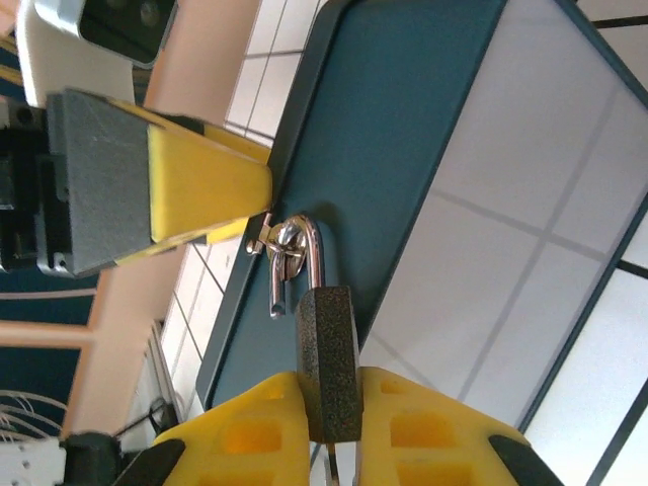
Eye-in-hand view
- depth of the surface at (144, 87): 62.1 cm
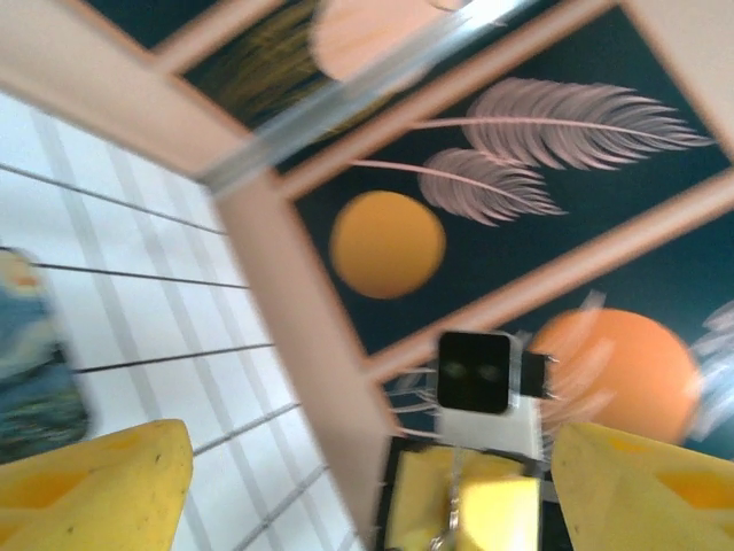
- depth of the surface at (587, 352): 66.5 cm
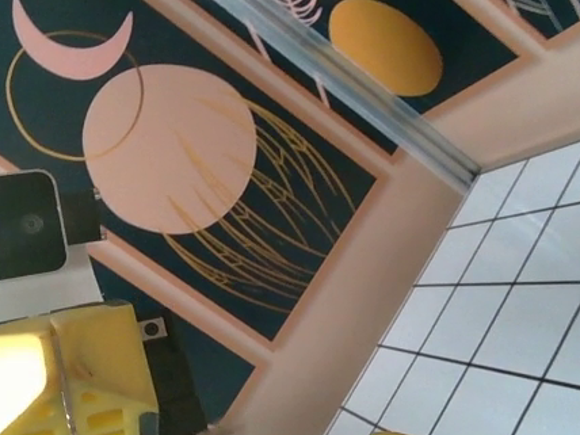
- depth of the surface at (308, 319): 80.1 cm
